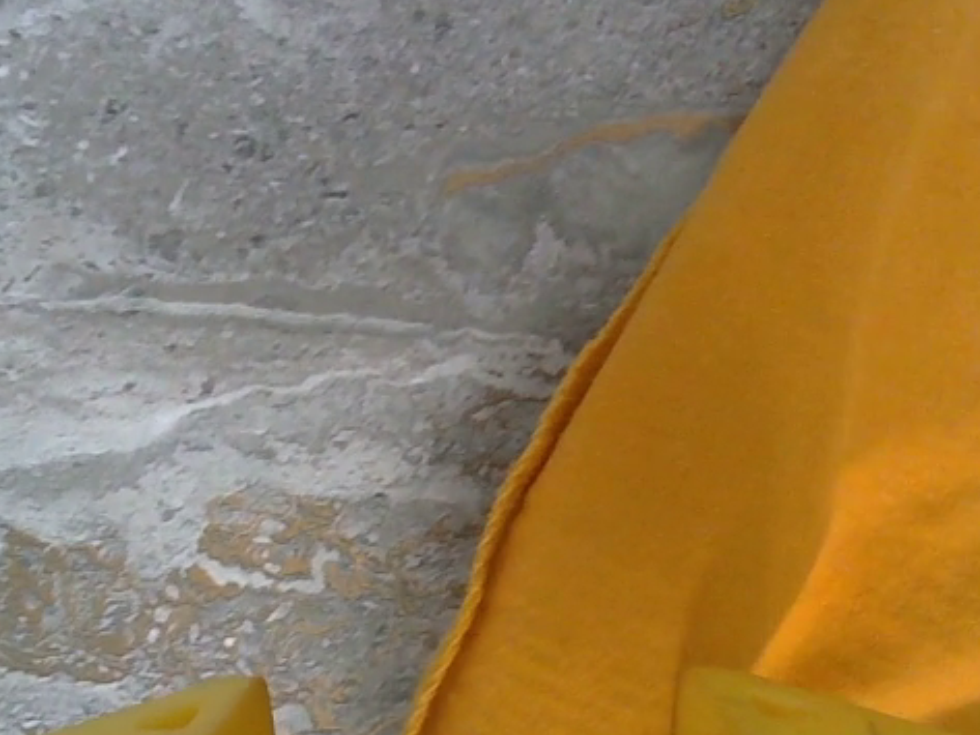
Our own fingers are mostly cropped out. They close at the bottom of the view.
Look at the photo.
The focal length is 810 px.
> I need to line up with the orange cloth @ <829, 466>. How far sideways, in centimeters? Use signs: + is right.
5.0
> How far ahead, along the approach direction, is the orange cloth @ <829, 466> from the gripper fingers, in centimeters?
2.9
